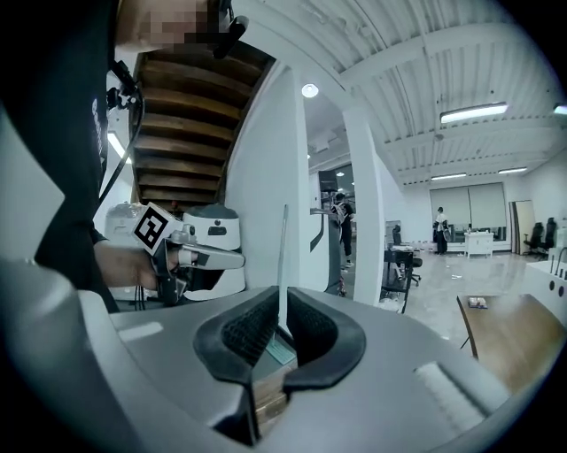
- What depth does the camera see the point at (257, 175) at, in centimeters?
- 121.0 centimeters.
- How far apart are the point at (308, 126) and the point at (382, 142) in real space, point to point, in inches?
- 154.1 inches.
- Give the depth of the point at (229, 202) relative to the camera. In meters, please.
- 1.987 meters.
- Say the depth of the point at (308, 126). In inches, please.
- 195.5 inches.
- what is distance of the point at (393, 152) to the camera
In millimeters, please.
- 2464 millimeters.
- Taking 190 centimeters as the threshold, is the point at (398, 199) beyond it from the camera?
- Yep.
